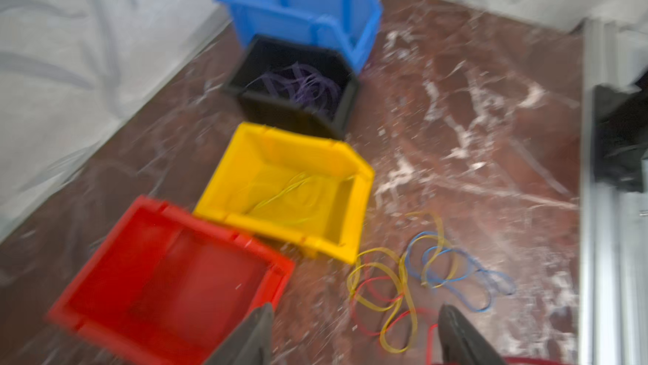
<question>If the gripper's fingertips can go 20 cm, is the yellow bin at [289, 186] too far away to reach in a straight line?</question>
<answer>yes</answer>
<question>Taking the yellow bin at [289, 186] as the starting point, is the black bin at [272, 53] up or down in the frame?</question>
<answer>up</answer>
<question>Which way along the left-right axis of the frame is the black bin at [272, 53] from the hand?</question>
<answer>left</answer>
